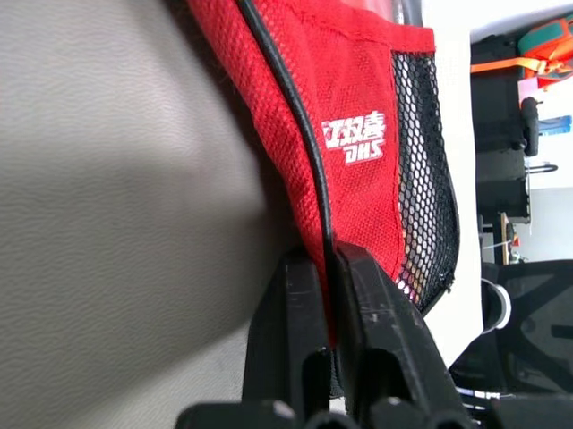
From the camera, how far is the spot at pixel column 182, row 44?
Depth: 3.1 inches.
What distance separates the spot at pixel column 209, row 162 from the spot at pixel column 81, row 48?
Estimated: 1.4 inches.
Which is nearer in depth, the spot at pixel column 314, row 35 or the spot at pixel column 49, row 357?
The spot at pixel column 49, row 357 is in front.
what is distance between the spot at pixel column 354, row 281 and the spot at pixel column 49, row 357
About 2.3 inches, straight-line.
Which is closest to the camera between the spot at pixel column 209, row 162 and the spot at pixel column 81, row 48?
The spot at pixel column 81, row 48, I think.
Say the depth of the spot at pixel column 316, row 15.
Depth: 4.1 inches.
